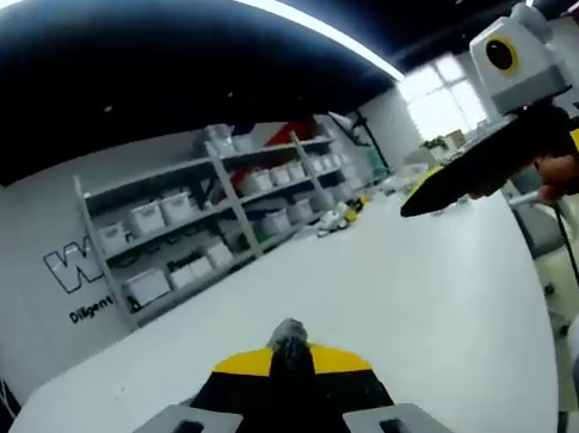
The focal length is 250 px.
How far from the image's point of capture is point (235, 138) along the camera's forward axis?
3.079 meters

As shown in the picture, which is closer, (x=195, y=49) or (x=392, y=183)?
(x=392, y=183)

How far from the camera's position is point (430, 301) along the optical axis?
0.268 metres

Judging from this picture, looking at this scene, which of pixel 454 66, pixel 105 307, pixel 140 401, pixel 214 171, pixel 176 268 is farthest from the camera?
pixel 454 66

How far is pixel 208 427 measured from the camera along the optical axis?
0.151 feet

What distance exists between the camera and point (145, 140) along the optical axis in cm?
277.1

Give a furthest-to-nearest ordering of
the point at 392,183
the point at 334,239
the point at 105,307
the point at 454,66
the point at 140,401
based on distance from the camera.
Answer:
the point at 454,66
the point at 105,307
the point at 392,183
the point at 334,239
the point at 140,401

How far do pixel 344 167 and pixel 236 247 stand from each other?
2.749 meters

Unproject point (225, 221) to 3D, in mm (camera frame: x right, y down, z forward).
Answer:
(-836, 56, 3225)

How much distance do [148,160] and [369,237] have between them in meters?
2.923

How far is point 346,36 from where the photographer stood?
99.60 inches

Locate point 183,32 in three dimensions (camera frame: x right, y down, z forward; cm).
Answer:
(-96.9, -172.4, 173.7)

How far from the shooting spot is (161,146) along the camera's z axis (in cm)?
290.9

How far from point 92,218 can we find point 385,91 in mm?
5928

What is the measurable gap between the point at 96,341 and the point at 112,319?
32.2cm

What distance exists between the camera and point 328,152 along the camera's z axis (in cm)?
496.1

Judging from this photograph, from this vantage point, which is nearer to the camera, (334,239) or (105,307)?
(334,239)

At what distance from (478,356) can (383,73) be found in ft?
18.530

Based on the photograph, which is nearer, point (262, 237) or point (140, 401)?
point (140, 401)

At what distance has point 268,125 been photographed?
4.451 m

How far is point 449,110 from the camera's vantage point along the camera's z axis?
4211 mm

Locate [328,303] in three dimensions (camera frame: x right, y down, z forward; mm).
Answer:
(68, 149, 415)

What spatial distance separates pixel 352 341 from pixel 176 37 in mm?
2612
